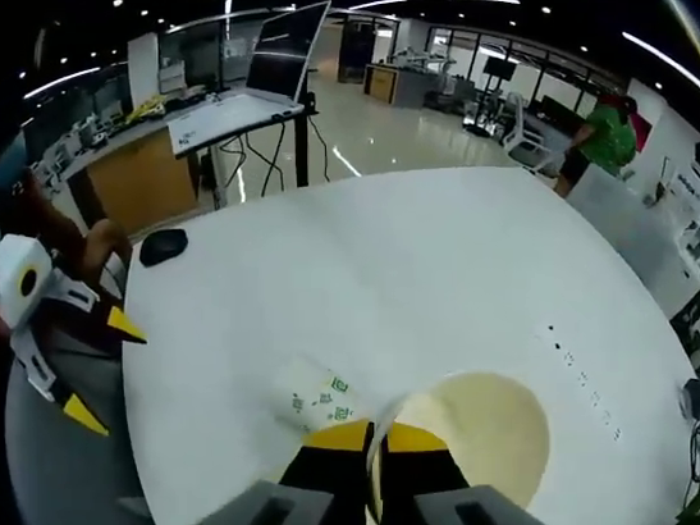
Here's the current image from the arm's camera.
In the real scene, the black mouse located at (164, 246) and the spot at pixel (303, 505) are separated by 17.9in, point to point.
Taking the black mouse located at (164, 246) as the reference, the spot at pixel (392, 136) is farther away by 92.6in.
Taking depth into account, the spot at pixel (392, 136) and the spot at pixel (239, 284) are 111.7in apart.
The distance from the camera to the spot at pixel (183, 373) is 10.2in.
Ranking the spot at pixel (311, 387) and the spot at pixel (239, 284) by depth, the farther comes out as the spot at pixel (239, 284).
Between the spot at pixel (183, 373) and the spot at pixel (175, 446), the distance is 3.6in.
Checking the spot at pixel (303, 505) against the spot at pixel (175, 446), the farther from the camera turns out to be the spot at pixel (175, 446).
